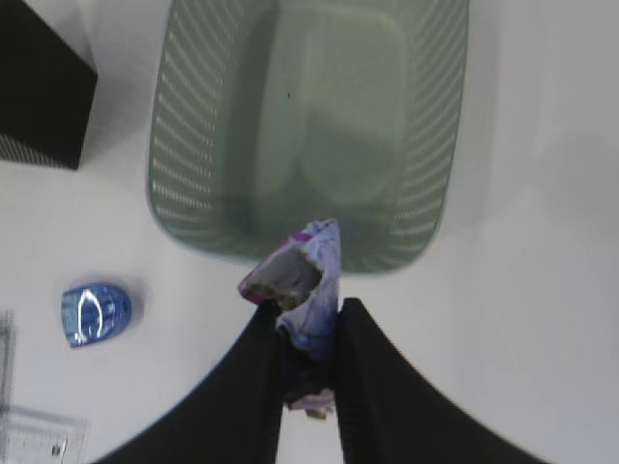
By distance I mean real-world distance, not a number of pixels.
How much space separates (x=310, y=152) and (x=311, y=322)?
238mm

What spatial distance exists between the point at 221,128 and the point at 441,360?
0.701 ft

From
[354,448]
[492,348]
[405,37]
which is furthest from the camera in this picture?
[405,37]

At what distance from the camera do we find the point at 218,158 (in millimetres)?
326

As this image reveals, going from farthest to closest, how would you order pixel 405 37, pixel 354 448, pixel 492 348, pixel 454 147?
pixel 405 37, pixel 492 348, pixel 454 147, pixel 354 448

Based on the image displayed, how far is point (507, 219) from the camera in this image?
323 millimetres

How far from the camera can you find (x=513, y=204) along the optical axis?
32.4 cm

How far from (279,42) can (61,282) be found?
224mm

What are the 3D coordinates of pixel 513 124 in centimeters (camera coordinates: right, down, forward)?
(14.1, -6.2, 33.3)

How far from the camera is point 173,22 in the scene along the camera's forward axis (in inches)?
10.08

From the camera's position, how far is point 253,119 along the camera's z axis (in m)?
0.334

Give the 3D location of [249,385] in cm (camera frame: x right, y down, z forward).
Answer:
(-1.0, 2.9, 7.9)

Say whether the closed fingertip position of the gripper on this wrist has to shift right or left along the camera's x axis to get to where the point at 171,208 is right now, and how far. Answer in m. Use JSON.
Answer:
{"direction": "left", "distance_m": 0.075}

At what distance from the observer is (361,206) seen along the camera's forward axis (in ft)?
1.055

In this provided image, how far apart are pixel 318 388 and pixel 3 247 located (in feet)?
1.009

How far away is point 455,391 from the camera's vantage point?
30.4 cm

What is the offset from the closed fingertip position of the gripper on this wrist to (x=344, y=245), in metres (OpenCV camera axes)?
(0.024, -0.004, 0.196)

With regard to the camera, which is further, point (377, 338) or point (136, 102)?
point (136, 102)

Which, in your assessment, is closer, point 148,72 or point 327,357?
point 327,357

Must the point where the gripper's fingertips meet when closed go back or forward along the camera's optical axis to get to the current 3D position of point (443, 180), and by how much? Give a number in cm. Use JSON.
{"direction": "forward", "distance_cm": 12.1}

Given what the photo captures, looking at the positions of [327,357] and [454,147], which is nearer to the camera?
[327,357]

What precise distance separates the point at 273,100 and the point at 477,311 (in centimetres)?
20.0

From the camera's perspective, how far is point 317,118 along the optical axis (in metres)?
0.333

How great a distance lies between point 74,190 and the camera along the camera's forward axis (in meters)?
0.333

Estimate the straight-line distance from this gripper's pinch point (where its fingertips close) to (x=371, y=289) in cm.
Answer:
20.2

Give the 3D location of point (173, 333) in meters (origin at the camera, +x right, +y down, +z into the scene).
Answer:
(-0.091, 0.079, 0.315)

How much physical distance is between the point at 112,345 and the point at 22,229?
10.3cm
